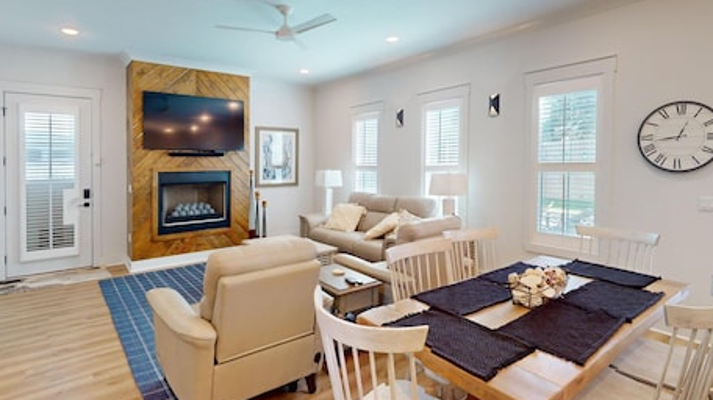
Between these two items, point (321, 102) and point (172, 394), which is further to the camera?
point (321, 102)

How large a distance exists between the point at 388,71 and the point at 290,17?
88.4 inches

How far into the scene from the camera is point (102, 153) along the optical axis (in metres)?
5.44

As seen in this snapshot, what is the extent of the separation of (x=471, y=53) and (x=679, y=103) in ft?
7.06

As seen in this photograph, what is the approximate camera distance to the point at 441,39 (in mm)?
4551

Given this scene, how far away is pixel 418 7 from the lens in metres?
3.61

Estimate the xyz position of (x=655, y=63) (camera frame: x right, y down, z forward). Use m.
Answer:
(2.50, -1.15, 3.22)

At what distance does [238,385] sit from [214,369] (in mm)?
191

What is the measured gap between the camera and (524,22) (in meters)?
3.93

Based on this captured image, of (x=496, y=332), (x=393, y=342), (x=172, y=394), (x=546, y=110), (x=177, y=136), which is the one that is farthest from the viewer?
(x=177, y=136)

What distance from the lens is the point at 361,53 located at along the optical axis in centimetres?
518

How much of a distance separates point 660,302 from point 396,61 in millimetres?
4407

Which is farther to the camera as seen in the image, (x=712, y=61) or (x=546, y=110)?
(x=546, y=110)

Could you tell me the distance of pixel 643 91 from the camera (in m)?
3.31

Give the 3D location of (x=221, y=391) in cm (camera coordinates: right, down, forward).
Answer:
(-72, 102, 219)

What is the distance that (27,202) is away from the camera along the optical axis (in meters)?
5.02

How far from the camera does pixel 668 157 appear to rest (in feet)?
10.5

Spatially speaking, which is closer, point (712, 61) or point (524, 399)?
point (524, 399)

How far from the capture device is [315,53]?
5161 millimetres

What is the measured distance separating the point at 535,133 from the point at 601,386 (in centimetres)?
284

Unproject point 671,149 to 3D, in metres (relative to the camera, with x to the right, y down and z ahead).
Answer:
(2.57, -0.42, 3.19)

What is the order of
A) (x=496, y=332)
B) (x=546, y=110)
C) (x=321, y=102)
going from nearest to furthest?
1. (x=496, y=332)
2. (x=546, y=110)
3. (x=321, y=102)

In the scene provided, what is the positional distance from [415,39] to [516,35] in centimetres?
112
